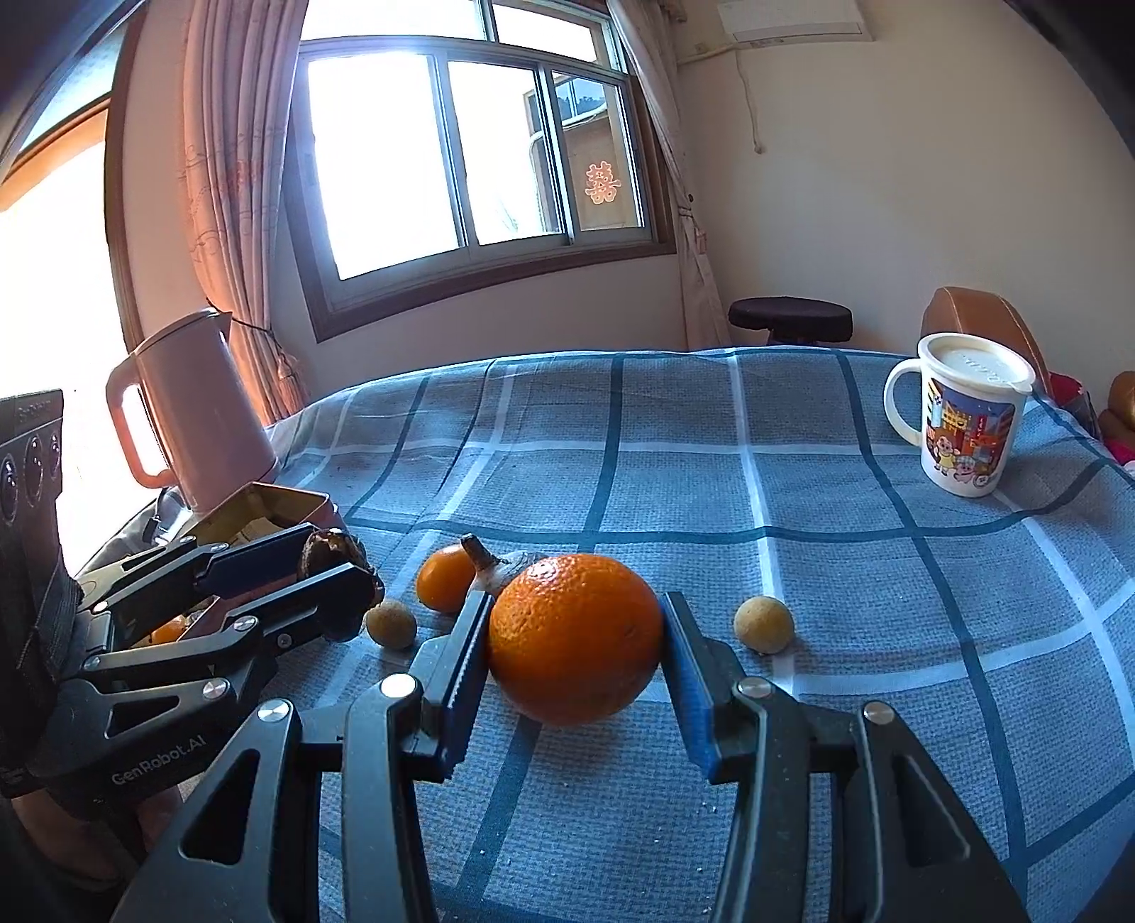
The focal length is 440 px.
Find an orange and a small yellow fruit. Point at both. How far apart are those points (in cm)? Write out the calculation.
Orange: pixel (577, 626), depth ≈ 9.3 cm
Small yellow fruit: pixel (762, 626), depth ≈ 16.4 cm
Gap in the image plane ≈ 8.3 cm
Depth gap = 16.4 − 9.3 = 7.1 cm
Straight-line distance = √(gap in the image plane² + depth gap²) = √(8.3² + 7.1²) = 10.9 cm
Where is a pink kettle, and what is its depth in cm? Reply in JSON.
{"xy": [214, 444], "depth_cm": 36.2}
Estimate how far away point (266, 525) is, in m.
0.325
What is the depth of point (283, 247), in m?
0.841
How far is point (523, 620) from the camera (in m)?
0.097
